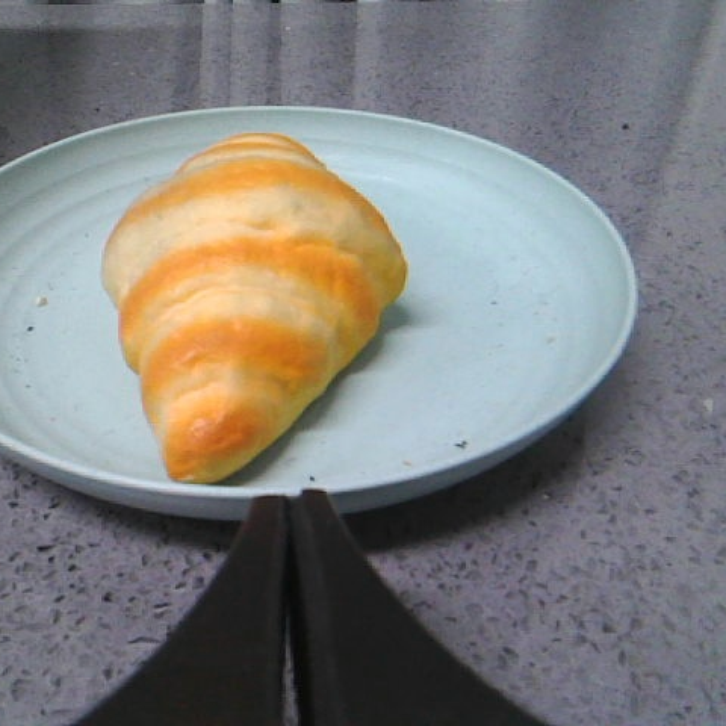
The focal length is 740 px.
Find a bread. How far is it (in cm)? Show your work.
Position in the image: (251, 271)
Endpoints: (141, 384), (344, 181)
Span in pixels = sqrt((344 - 141)^2 + (384 - 181)^2) = 287 px
Physical span ≈ 7.7 cm
Distance = focal length * physical span / span in pixels = 740 * 7.7 / 287 = 19.9 cm
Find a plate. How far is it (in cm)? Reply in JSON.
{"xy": [510, 321], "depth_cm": 22.6}
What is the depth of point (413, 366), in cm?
21.1
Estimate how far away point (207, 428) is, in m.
0.166
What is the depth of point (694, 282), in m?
0.250
